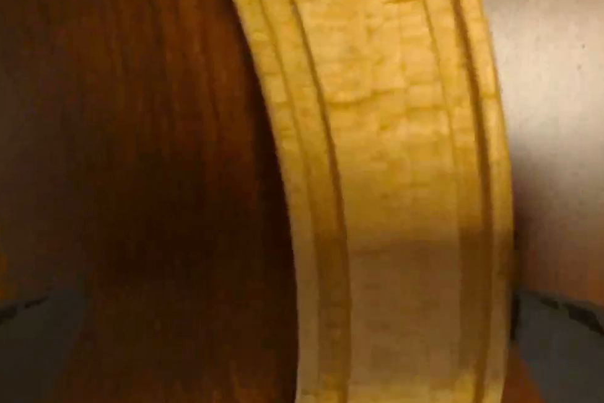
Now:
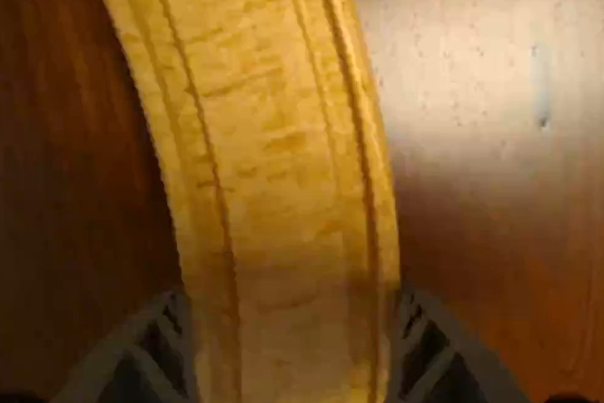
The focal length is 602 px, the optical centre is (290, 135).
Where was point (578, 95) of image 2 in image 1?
out of view
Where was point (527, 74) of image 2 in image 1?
out of view
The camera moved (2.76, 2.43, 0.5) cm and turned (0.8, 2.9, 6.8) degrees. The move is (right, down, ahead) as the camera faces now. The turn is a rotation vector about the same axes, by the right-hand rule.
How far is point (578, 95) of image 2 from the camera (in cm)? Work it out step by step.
In image 1: out of view, so can't triangulate
Depth by eye ≈ 11.6 cm
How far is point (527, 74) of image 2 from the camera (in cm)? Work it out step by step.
In image 1: out of view, so can't triangulate
Depth by eye ≈ 11.5 cm
